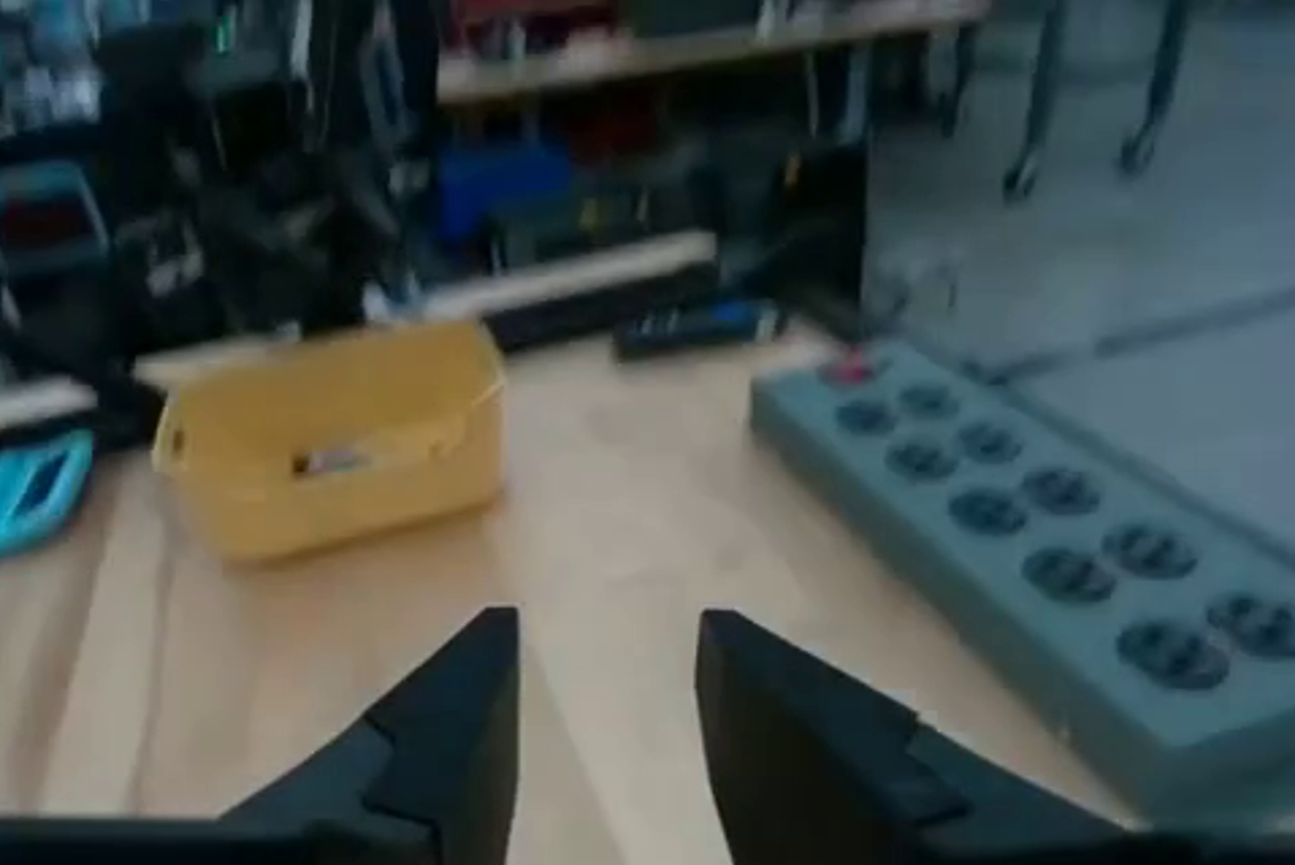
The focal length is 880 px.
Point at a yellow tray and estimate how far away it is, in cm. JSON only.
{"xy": [326, 427], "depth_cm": 60.4}
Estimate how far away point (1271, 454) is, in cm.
172.7
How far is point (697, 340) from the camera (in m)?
0.67
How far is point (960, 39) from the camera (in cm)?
350.8
